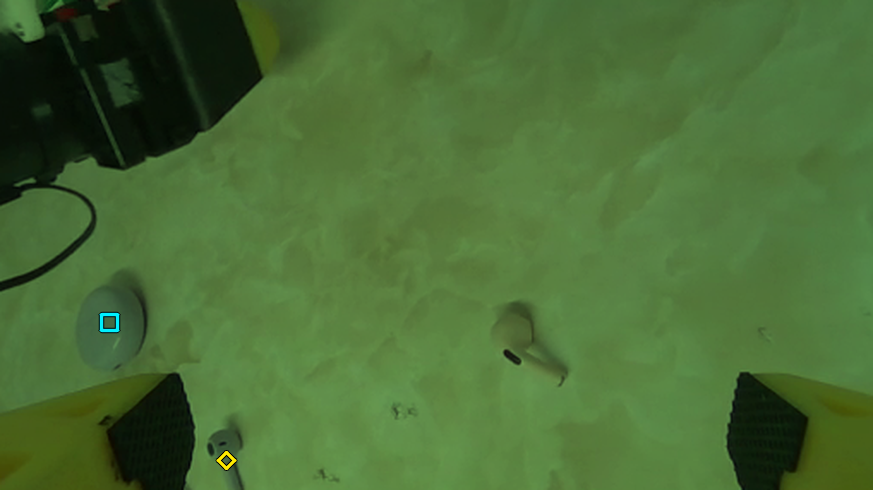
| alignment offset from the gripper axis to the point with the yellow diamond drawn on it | Left 11.5 centimeters / down 20.9 centimeters. |
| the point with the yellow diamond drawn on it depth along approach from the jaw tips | 16.5 centimeters. |
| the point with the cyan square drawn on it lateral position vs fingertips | Left 19.9 centimeters. |
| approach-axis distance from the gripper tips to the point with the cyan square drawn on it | 23.4 centimeters. |
